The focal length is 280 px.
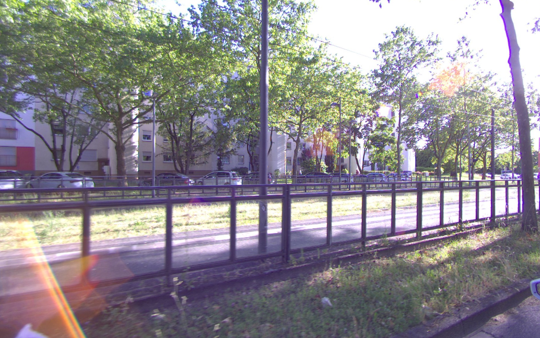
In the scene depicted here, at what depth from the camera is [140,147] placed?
124 ft

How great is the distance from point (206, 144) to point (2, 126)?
23025 mm

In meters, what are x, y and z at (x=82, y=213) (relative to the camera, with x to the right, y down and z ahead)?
(-6.06, 1.38, 9.11)

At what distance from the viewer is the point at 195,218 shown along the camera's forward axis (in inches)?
318

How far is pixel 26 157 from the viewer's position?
30963 millimetres

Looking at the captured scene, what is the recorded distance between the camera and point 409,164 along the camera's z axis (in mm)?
71509

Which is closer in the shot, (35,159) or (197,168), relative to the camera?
(35,159)

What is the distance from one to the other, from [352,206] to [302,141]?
45.1m

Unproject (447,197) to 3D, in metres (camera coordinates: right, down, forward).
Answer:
(9.26, 1.43, 14.64)

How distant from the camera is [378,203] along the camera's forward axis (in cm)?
1187

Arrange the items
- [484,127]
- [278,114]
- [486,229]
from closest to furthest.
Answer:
[486,229] → [278,114] → [484,127]

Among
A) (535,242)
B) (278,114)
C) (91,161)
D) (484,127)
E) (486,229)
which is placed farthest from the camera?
(484,127)

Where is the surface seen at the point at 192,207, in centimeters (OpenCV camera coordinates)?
(-297, 141, 1076)

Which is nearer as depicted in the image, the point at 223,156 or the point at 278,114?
the point at 278,114

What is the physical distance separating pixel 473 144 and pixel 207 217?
60.5 m

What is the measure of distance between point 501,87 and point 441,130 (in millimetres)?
43594

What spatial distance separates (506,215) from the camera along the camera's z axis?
7019mm

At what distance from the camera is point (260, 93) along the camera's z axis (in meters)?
3.54

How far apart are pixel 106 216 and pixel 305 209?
6.38 metres

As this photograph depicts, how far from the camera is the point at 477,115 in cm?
3814

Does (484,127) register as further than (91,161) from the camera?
Yes

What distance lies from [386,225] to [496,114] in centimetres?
4231

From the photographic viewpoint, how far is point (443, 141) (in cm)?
4823
